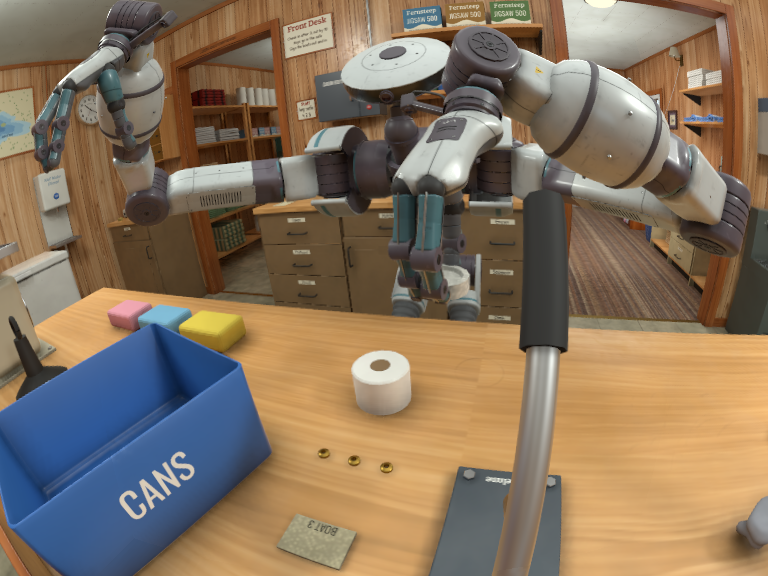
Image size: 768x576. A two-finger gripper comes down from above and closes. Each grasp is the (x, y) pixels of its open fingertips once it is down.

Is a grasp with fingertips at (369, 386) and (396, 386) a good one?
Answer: No

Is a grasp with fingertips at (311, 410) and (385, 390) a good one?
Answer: No

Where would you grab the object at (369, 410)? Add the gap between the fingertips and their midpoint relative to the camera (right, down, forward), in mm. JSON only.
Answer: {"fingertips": [[345, 390], [418, 382]], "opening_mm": 88, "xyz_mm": [-2, 118, 432]}

